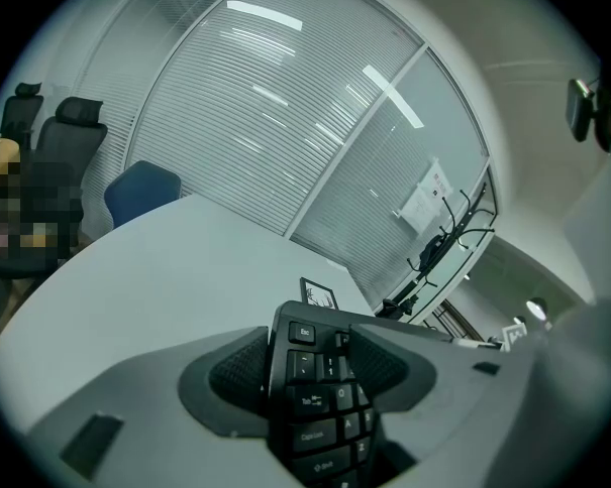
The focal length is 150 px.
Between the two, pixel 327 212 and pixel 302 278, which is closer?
pixel 302 278

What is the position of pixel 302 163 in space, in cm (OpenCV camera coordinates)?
(-1.5, -39.4, 69.9)

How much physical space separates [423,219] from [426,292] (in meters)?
1.123

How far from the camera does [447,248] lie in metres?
0.717

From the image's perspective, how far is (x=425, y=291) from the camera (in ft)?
4.825

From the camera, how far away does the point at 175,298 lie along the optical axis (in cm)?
23.8

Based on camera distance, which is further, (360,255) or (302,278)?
(360,255)

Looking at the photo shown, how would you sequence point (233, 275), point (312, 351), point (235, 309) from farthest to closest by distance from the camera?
point (233, 275)
point (235, 309)
point (312, 351)

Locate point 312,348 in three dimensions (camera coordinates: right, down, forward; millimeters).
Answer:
(5, 76, 97)

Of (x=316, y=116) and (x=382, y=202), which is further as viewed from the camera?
(x=382, y=202)

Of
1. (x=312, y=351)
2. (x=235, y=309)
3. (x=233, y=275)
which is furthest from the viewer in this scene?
(x=233, y=275)

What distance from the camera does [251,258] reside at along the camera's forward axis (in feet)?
1.670

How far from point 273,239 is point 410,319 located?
6.575ft

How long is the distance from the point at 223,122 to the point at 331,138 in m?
0.519

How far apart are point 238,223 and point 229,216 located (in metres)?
0.063

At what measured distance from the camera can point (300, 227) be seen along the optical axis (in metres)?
0.857

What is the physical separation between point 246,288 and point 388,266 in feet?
3.482

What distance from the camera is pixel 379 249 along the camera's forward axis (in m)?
0.997

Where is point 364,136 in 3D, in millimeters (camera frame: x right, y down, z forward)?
(302, -562, 671)

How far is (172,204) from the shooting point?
1.550ft

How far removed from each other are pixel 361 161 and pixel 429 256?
695 mm

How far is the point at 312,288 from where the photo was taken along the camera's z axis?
547 mm

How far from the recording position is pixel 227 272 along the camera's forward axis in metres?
0.389
